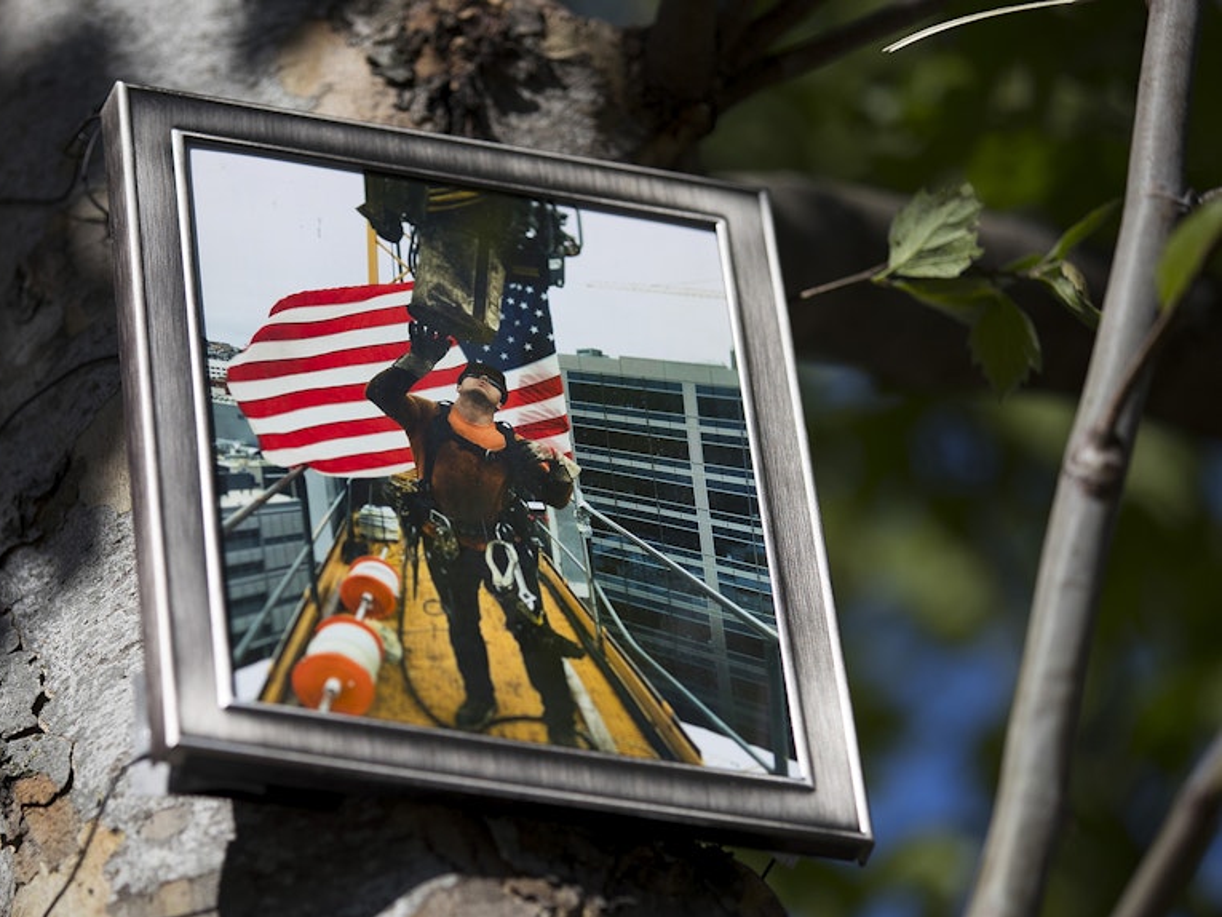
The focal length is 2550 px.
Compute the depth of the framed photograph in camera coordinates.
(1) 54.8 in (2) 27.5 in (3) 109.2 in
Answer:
(2) 27.5 in
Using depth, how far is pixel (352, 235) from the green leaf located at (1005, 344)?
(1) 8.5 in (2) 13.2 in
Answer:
(1) 8.5 in
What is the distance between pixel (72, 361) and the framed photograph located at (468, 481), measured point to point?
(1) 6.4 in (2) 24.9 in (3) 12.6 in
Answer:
(1) 6.4 in
